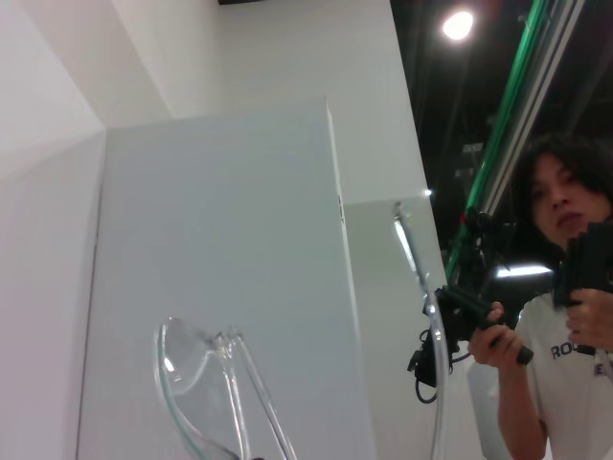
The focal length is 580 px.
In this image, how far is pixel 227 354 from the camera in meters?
0.81

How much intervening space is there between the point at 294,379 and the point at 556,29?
322.8 centimetres

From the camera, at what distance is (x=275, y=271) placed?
0.86m

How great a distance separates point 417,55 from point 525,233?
3.50m

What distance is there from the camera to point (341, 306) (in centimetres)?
83.4

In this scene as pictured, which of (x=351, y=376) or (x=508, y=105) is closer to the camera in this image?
(x=351, y=376)

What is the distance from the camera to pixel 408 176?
2.26 metres

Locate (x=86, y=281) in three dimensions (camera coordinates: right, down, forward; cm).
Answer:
(-31.2, 7.0, 85.7)

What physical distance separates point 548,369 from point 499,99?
415.9 cm

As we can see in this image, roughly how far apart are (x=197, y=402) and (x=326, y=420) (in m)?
0.17

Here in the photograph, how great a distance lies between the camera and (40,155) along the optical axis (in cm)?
77.2

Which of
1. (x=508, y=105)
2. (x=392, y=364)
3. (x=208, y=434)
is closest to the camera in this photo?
(x=208, y=434)

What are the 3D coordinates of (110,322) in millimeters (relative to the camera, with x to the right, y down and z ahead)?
(-272, 128, 841)

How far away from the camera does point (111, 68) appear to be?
3.562 ft

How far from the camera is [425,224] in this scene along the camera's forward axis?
7.060 feet

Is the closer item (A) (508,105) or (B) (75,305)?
(B) (75,305)

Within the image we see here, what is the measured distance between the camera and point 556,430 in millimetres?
1031
